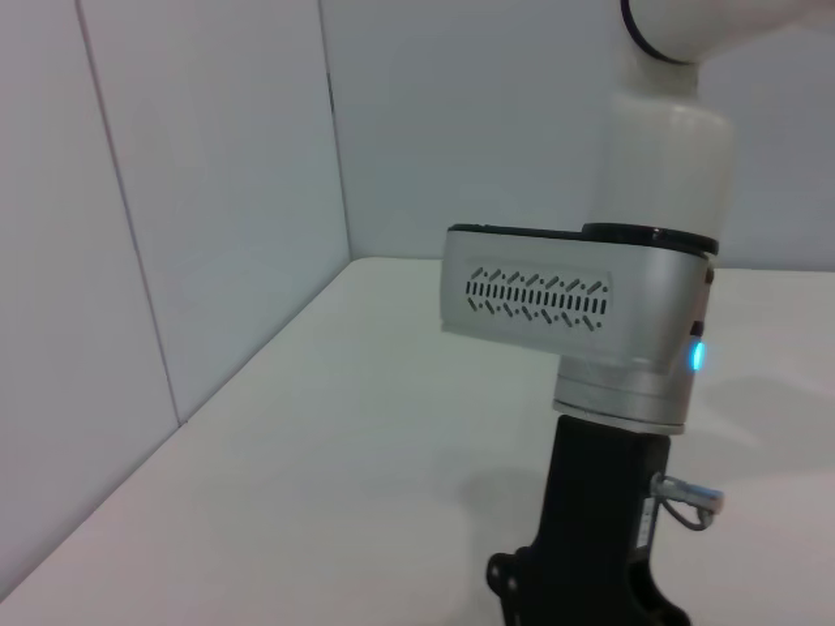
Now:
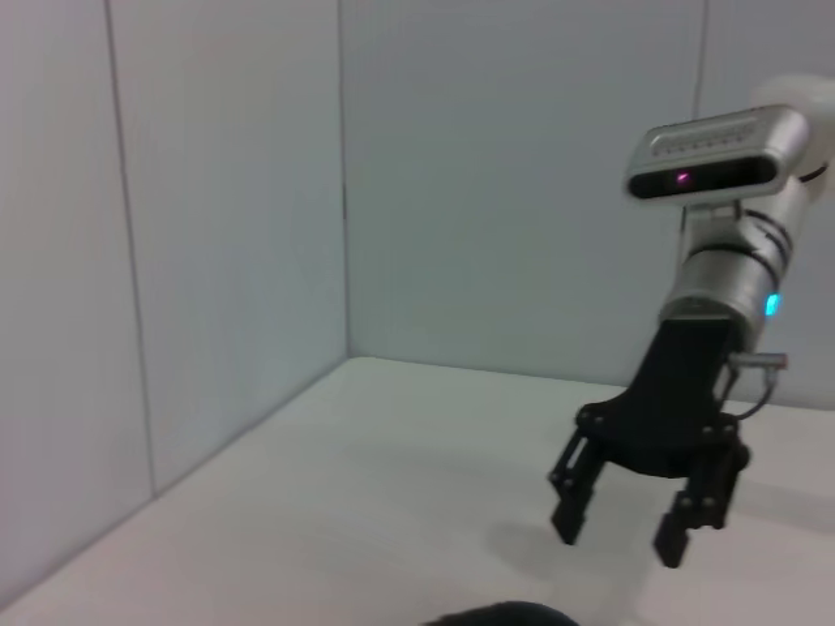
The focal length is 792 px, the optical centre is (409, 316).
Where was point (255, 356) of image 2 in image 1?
[259, 271]
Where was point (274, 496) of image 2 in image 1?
[298, 412]
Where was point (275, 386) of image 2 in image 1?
[283, 299]
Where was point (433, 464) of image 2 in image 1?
[453, 366]
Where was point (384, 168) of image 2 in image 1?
[371, 56]
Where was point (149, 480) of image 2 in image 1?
[170, 409]
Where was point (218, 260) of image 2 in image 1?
[210, 175]
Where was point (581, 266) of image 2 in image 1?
[587, 145]
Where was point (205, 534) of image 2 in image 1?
[234, 458]
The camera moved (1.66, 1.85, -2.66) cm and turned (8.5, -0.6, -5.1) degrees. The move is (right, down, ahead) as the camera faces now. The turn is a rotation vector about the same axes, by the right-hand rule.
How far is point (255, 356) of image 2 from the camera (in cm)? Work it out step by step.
In image 1: (259, 271)
Lens distortion: small
Without the rotation = (259, 271) rotated by (-8.5, 0.6, 5.1) degrees = (267, 376)
Parallax in y = 376 − 356 = 20 px
Pixels from centre = 376 − 316 = 60 px
Depth = (focal length × move down − pixels from centre × move ahead) ÷ parallax = (792 × 1.85 − 60 × (-2.66)) ÷ 20 = (1465.2 − (-159.6)) ÷ 20 = 1624.8 ÷ 20 = 81.2 cm
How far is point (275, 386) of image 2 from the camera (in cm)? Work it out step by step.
In image 1: (283, 299)
Lens distortion: small
Without the rotation = (283, 299) rotated by (-8.5, 0.6, 5.1) degrees = (287, 406)
Parallax in y = 406 − 386 = 20 px
Pixels from centre = 406 − 316 = 90 px
Depth = (focal length × move down − pixels from centre × move ahead) ÷ parallax = (792 × 1.85 − 90 × (-2.66)) ÷ 20 = (1465.2 − (-239.4)) ÷ 20 = 1704.6 ÷ 20 = 85.2 cm
